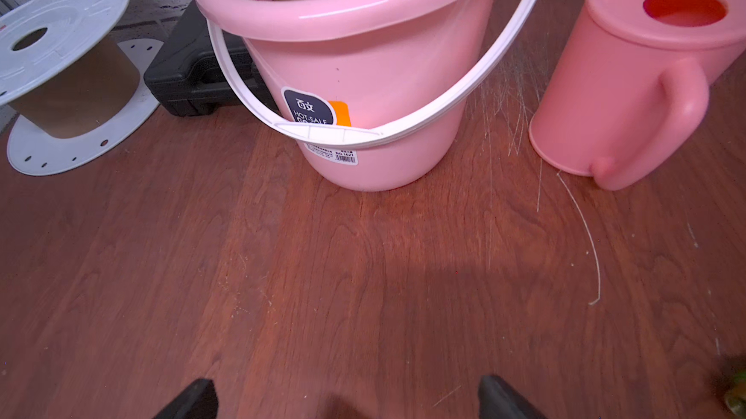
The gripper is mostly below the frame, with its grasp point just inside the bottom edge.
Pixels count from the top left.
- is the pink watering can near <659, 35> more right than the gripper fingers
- Yes
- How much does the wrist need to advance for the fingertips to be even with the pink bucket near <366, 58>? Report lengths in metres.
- Approx. 0.112 metres
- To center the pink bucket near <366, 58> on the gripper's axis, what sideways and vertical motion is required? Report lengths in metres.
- Right 0.007 metres and up 0.097 metres
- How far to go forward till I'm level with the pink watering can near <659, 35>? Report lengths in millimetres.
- Approx. 132 millimetres
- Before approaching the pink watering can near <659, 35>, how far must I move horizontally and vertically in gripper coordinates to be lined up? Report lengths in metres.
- Right 0.175 metres and up 0.108 metres
